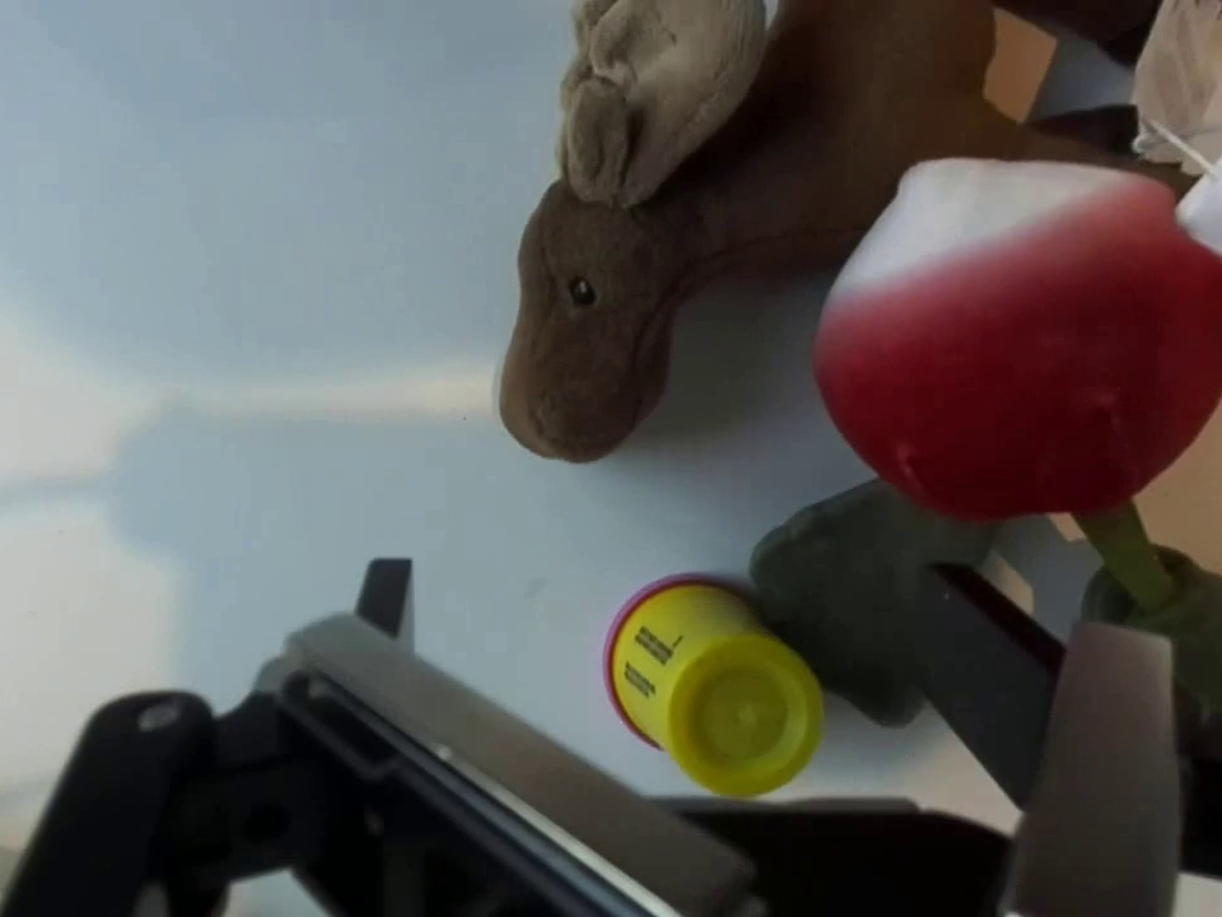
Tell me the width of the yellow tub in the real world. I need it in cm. The yellow tub: about 3.8 centimetres.
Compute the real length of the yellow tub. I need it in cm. My estimate is 6.6 centimetres.
